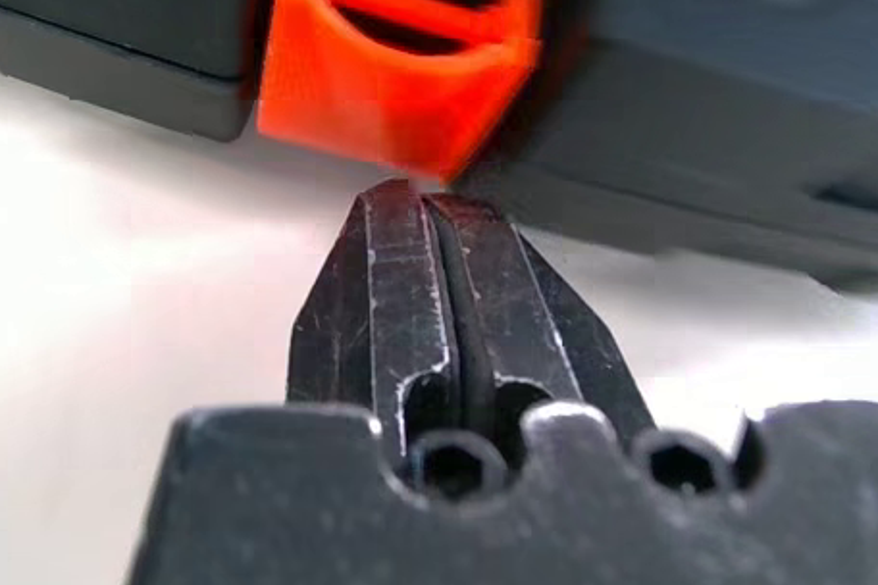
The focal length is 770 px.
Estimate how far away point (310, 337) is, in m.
0.068
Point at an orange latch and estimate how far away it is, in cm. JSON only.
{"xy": [349, 95], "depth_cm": 8.5}
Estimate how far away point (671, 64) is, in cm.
7.7
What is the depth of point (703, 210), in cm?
10.4
